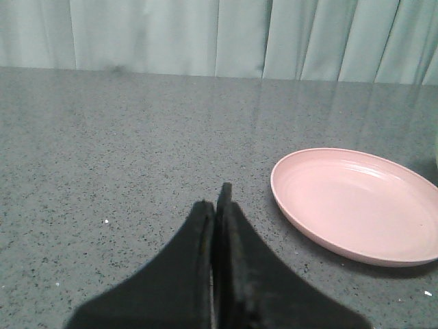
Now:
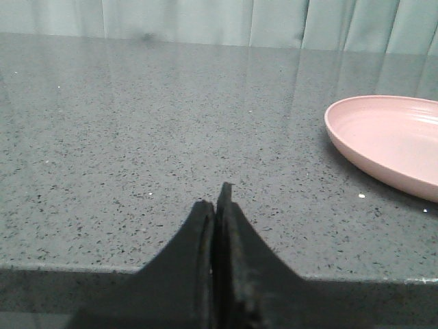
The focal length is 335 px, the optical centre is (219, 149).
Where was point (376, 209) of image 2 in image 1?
[305, 265]
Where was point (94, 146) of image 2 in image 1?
[75, 209]
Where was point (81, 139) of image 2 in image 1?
[62, 202]
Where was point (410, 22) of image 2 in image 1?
[358, 54]
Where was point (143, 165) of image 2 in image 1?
[118, 229]
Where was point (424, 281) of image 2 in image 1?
out of view
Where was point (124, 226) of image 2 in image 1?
hidden
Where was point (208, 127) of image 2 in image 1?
[174, 182]
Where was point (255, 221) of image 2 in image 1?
hidden
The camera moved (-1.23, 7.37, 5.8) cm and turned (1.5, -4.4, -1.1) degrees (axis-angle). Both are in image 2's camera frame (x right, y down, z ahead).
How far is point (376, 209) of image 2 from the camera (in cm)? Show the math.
Match in image 1: (305, 265)
Lens distortion: small
With the camera's turn undone = (305, 265) rotated by (-1.5, 4.4, 1.1) degrees = (332, 280)
Parallax in y = 280 - 209 = 71 px
Pixels from centre = 280 - 149 = 131 px
Depth = (focal length * move down - pixels from centre * move ahead) / parallax = (335 * 7.37 - 131 * 5.8) / 71 = (2468.95 - 759.8) / 71 = 1709.15 / 71 = 24.1 cm
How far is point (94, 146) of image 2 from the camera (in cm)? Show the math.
Match in image 1: (75, 209)
Lens distortion: small
With the camera's turn undone = (75, 209) rotated by (-1.5, 4.4, 1.1) degrees = (103, 214)
Parallax in y = 214 - 146 = 68 px
Pixels from centre = 214 - 149 = 65 px
Depth = (focal length * move down - pixels from centre * move ahead) / parallax = (335 * 7.37 - 65 * 5.8) / 68 = (2468.95 - 377) / 68 = 2091.95 / 68 = 30.8 cm
